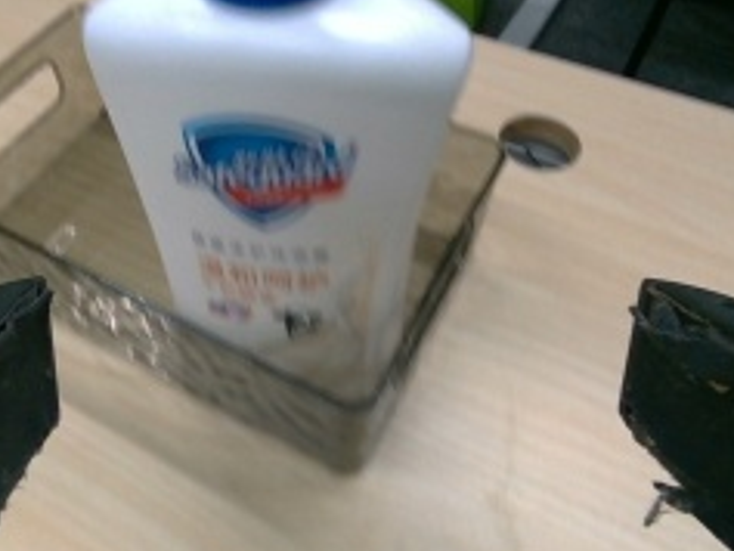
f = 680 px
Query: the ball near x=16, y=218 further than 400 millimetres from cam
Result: not in this picture
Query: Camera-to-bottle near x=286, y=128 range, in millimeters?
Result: 174
